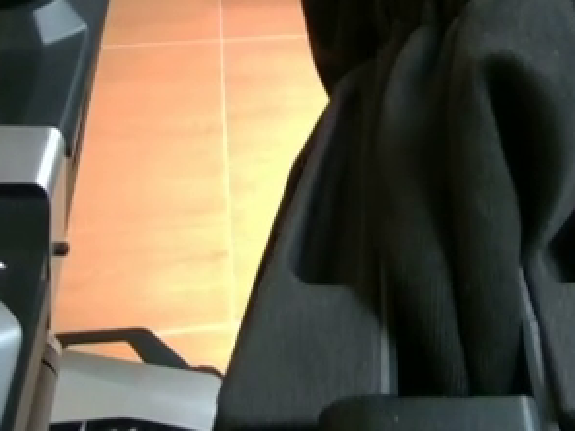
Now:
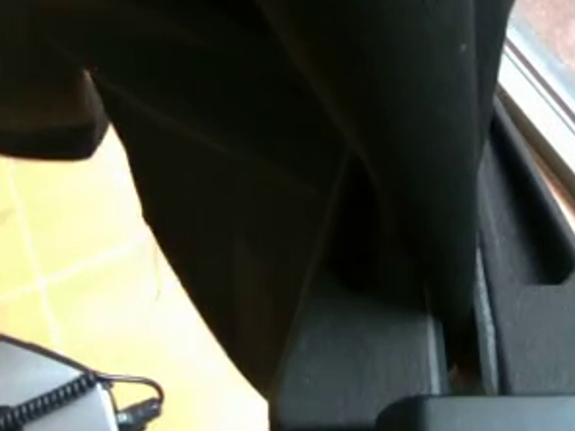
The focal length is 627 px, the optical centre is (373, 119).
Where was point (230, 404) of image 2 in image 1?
out of view
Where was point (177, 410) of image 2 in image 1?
out of view
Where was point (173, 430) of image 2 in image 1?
out of view
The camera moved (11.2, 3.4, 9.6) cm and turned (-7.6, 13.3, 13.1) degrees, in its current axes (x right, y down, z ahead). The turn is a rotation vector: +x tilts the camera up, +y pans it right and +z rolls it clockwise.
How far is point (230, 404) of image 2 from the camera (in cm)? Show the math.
Same point in image 1: out of view, so can't triangulate
Depth by eye ≈ 92.7 cm
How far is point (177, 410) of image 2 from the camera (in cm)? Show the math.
Same point in image 1: out of view, so can't triangulate
Depth by eye ≈ 92.1 cm
